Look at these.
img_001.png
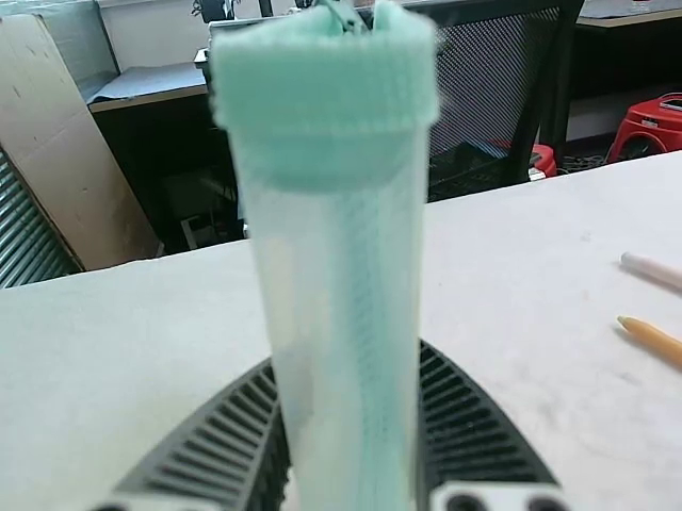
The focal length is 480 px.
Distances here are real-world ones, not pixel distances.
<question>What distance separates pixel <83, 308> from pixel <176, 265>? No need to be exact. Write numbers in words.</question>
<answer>Nine centimetres.</answer>
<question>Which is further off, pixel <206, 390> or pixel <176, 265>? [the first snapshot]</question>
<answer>Pixel <176, 265>.</answer>
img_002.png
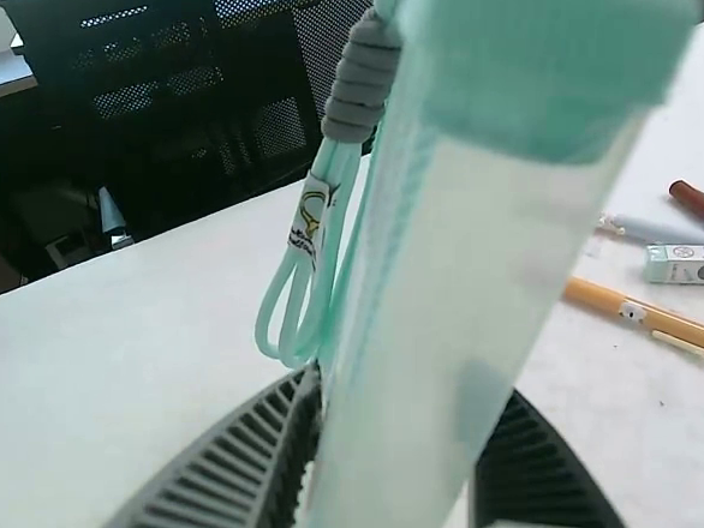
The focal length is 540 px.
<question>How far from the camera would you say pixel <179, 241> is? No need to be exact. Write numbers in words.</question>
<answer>Forty-four centimetres.</answer>
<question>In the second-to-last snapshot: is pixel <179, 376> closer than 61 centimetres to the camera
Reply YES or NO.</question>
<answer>YES.</answer>
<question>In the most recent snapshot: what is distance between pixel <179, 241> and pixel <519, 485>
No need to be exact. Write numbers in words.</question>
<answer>Forty centimetres.</answer>
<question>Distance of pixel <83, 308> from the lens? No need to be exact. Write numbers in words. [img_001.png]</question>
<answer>Forty-three centimetres.</answer>
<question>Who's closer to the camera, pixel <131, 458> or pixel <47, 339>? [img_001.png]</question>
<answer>Pixel <131, 458>.</answer>
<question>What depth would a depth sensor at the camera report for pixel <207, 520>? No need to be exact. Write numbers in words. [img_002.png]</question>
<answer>Eight centimetres.</answer>
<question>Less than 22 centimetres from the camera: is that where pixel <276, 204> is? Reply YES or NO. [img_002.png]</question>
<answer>NO.</answer>
